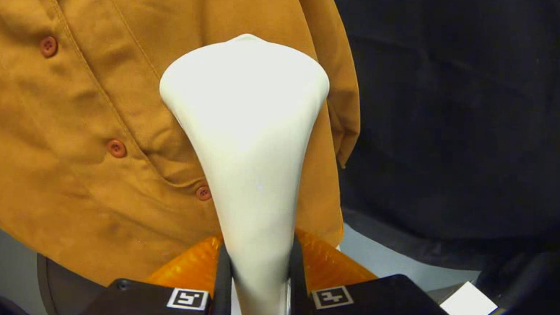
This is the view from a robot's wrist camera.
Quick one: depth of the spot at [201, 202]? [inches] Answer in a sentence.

It's 7 in away.

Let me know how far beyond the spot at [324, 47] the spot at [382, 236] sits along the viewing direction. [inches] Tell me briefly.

Estimated 29 in.

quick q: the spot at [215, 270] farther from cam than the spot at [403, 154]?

no

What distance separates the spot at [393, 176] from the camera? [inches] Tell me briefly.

Approximately 27 in.

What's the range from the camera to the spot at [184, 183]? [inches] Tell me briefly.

Roughly 7 in from the viewpoint.

